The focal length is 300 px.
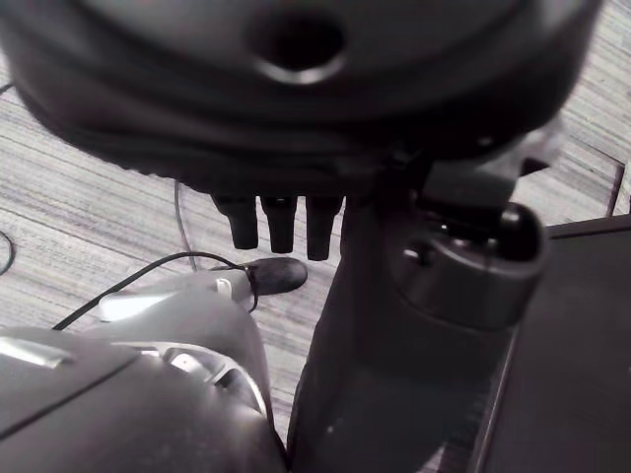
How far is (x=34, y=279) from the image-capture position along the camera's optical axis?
0.561m

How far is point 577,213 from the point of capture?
72.0cm

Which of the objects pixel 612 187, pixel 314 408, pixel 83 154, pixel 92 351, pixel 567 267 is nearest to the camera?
pixel 314 408

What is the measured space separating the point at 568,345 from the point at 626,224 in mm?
141

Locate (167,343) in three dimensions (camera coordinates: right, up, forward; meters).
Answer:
(-0.073, -0.046, 0.143)

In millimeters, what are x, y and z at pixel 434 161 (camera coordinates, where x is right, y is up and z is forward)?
(21, 16, 53)

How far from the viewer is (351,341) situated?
0.069 meters

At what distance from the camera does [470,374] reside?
0.062 m

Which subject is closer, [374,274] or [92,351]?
[374,274]

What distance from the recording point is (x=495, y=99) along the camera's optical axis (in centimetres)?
4.4

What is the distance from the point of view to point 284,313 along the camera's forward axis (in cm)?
63.6

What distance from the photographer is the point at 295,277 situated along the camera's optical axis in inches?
23.01

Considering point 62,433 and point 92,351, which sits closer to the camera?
point 62,433

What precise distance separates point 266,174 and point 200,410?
0.090 m

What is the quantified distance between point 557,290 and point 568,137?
0.589 meters

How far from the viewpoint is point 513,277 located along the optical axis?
0.169 feet

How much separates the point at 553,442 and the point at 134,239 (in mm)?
707

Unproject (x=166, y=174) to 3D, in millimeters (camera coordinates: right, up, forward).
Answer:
(-36, 17, 69)

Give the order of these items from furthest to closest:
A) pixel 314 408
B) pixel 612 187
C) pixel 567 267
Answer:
1. pixel 612 187
2. pixel 567 267
3. pixel 314 408

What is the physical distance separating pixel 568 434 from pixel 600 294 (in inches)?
5.70

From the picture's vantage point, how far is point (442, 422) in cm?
6.9

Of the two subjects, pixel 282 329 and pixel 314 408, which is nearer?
pixel 314 408

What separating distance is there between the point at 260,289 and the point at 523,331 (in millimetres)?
405
